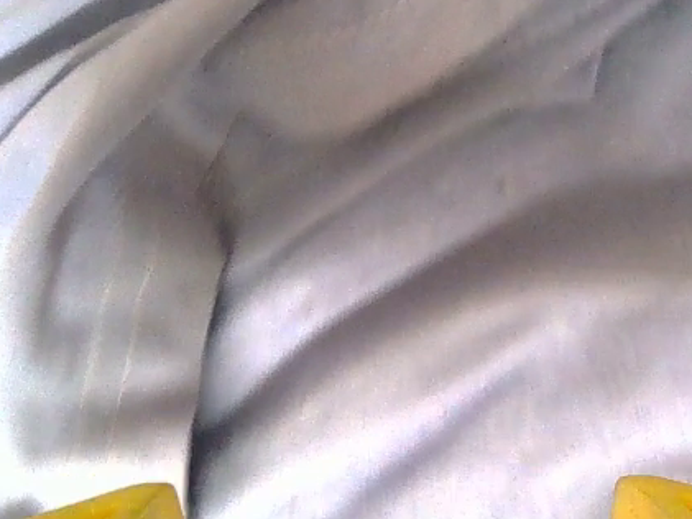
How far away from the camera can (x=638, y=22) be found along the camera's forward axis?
110mm

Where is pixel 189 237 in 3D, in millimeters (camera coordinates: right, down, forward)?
(-32, -5, 137)

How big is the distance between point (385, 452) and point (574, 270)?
5.4 centimetres

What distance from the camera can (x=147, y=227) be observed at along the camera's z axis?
13.6 cm

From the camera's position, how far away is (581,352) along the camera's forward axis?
12.0cm

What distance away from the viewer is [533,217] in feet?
0.39

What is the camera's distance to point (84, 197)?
134 millimetres

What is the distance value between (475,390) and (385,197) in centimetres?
4.2

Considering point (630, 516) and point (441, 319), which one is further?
point (441, 319)

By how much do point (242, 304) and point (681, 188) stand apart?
0.291 ft

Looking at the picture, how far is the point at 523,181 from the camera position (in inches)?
4.67

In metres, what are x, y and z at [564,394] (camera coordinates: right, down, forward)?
(0.043, 0.026, 0.122)

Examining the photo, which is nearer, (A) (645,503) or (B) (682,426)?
(A) (645,503)

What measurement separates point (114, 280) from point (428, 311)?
65 millimetres

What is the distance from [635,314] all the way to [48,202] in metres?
0.12

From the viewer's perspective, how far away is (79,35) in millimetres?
138

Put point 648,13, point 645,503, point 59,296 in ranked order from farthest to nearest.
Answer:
1. point 59,296
2. point 648,13
3. point 645,503

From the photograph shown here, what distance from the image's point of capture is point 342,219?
5.06 inches

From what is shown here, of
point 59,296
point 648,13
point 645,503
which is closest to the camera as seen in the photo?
point 645,503

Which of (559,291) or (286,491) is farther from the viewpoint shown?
(286,491)

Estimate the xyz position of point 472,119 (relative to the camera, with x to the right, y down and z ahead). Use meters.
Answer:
(0.024, -0.026, 0.119)

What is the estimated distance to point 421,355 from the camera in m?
0.13

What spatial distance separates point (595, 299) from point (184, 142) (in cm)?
8.8
